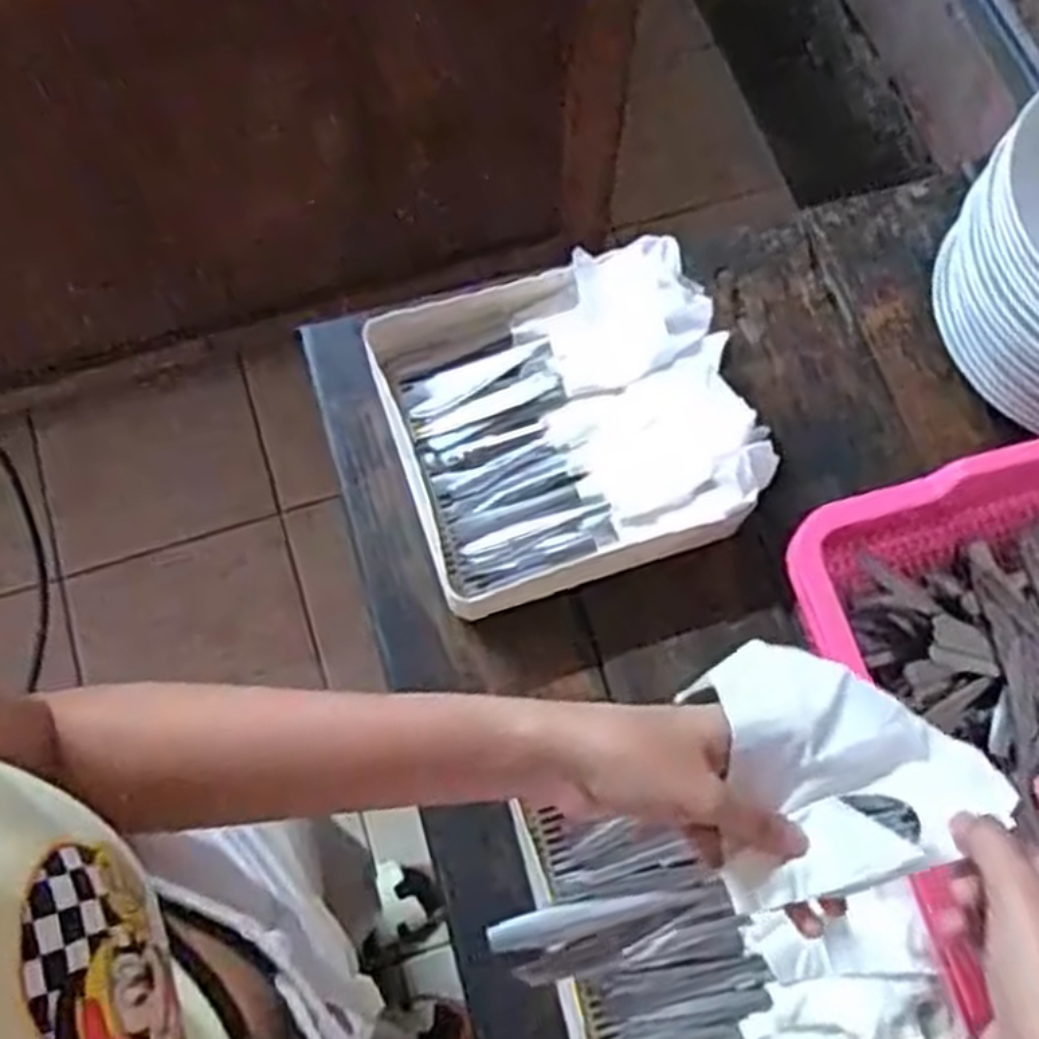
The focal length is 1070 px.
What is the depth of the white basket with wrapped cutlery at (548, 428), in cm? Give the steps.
Endpoints: (427, 548), (772, 436)
Actual span ≈ 24.4 cm
Span in pixels = √((772 - 427)² + (548 - 436)²) = 363 px
Depth = focal length · actual span / span in pixels = 1070 · 24.4 / 363 = 71.9 cm
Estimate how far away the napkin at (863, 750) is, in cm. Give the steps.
Endpoints: (720, 870), (1018, 801)
Actual span ≈ 13.0 cm
Span in pixels = √((1018 - 720)² + (870 - 801)²) = 306 px
Depth = focal length · actual span / span in pixels = 1070 · 13.0 / 306 = 45.5 cm
